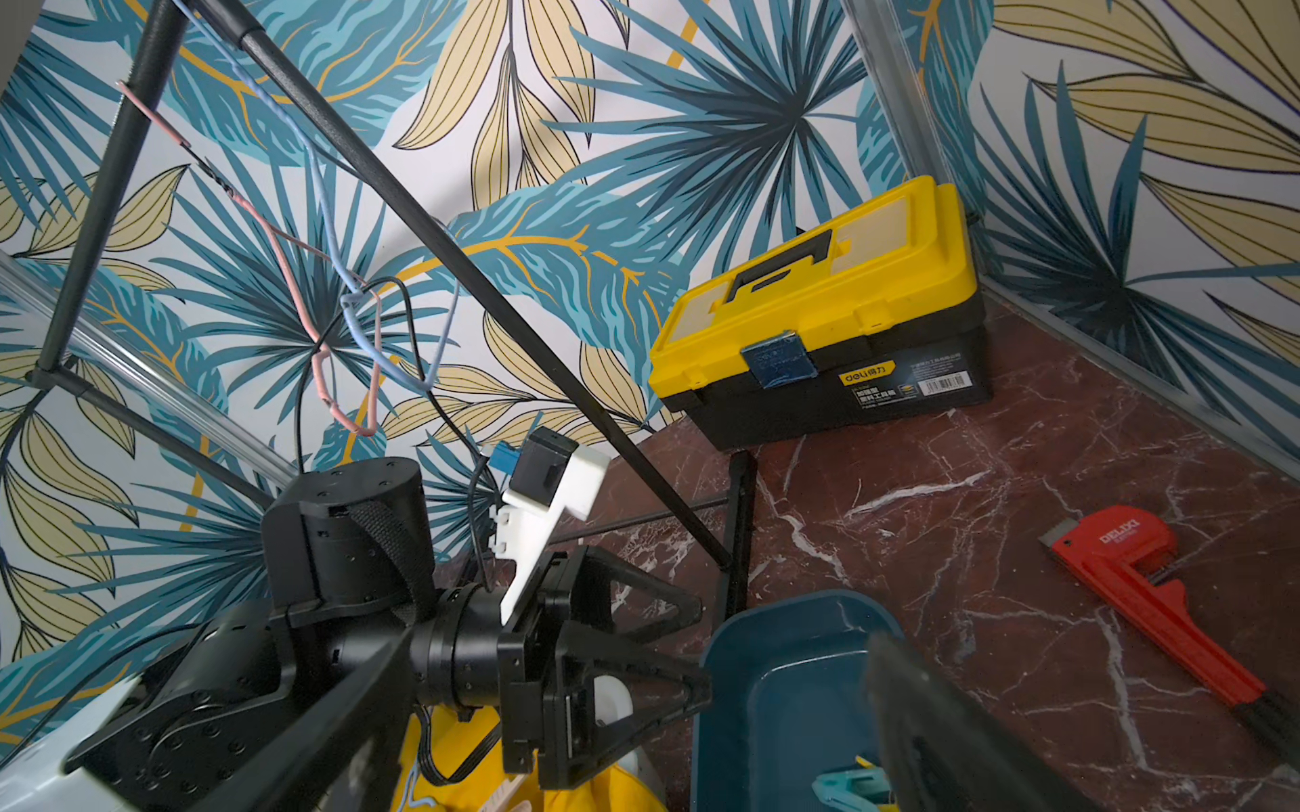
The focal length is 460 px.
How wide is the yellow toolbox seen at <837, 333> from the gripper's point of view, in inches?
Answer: About 8.3 in.
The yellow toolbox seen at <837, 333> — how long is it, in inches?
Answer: About 13.5 in.
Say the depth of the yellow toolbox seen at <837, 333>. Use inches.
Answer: About 17.5 in.
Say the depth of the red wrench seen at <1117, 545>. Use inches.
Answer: About 11.9 in.
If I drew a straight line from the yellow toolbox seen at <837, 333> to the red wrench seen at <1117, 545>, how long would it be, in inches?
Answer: About 9.5 in.
